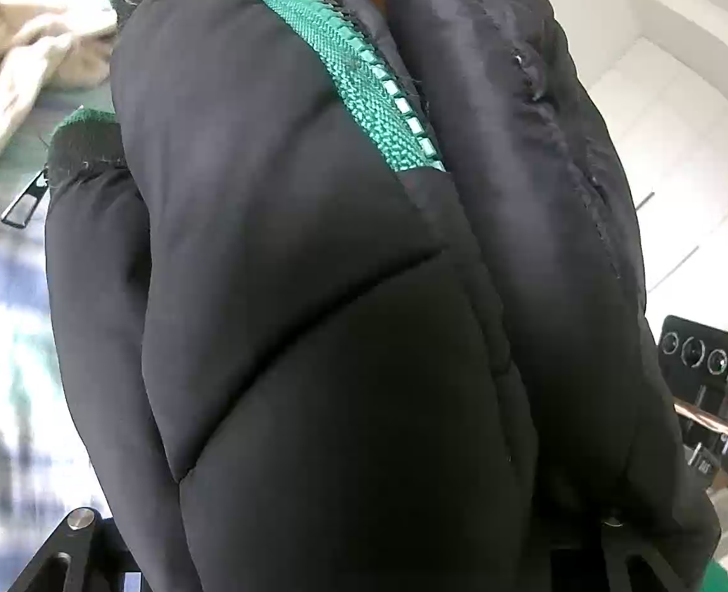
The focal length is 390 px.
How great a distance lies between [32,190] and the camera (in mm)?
236

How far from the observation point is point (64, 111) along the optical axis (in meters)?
0.320

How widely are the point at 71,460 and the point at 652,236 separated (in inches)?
104.16

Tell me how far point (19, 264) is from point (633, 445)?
0.333m

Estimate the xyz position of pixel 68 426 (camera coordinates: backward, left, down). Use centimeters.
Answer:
(-17.1, 17.4, 7.5)

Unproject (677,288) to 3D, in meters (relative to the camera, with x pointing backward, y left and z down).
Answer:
(-1.730, -1.835, -0.077)

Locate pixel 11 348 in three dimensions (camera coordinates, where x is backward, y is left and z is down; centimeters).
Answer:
(-16.4, 21.7, 2.9)

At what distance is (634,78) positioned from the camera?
1.918 m

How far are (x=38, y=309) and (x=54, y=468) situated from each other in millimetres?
109

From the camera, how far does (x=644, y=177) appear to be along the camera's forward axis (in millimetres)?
1934

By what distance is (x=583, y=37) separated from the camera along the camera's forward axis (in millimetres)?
1866

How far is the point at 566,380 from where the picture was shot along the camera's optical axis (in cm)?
6.2

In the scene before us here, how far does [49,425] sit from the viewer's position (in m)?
0.162

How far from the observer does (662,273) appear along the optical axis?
1.830 m

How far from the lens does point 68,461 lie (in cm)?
15.9
